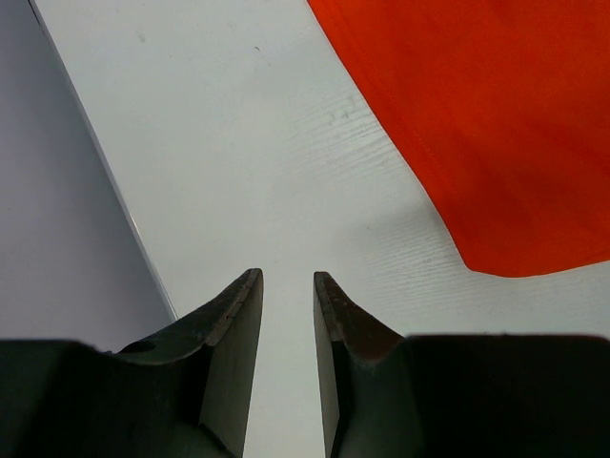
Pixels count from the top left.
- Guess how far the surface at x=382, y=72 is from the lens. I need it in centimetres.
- ~23.8cm.
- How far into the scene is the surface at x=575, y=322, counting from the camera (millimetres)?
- ~232mm.
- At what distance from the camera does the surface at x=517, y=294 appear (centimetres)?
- ~24.2cm.
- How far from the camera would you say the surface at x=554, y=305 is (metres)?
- ~0.235m.
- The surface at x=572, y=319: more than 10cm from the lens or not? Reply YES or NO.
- YES.
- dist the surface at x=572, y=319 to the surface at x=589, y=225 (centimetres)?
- ~6.3cm.
